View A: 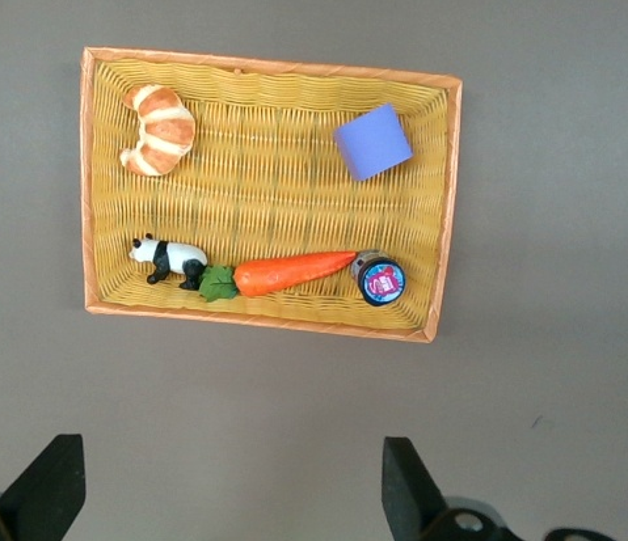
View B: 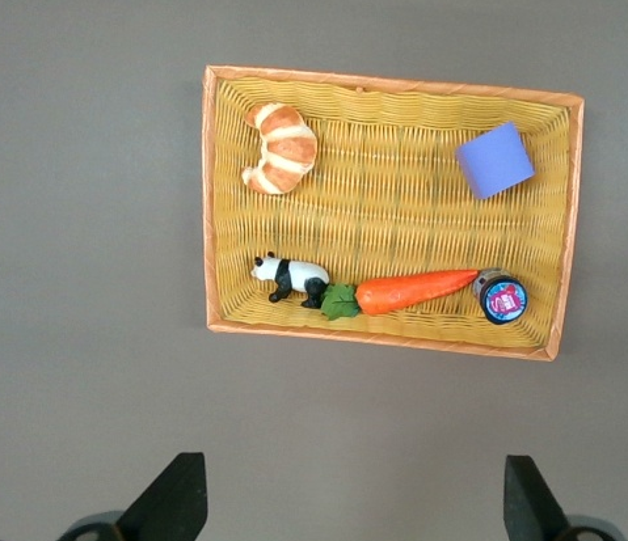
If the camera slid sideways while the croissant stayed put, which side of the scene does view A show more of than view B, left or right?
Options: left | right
right

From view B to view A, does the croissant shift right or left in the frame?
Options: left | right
left

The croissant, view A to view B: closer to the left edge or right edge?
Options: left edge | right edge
right edge

